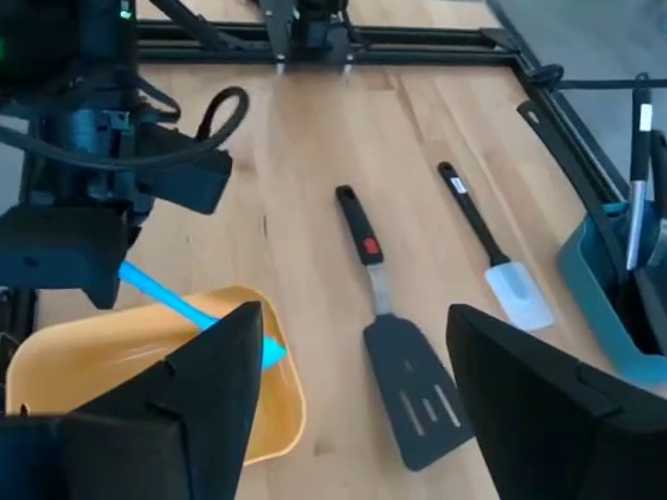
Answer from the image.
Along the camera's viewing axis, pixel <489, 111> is 71.8 centimetres out.
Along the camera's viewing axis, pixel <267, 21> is 67.9 centimetres out.
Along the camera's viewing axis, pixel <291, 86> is 65.6 centimetres out.
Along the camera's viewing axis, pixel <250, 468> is 38.7 centimetres out.
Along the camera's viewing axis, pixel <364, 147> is 62.1 centimetres out.
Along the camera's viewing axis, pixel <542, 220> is 61.6 centimetres out.
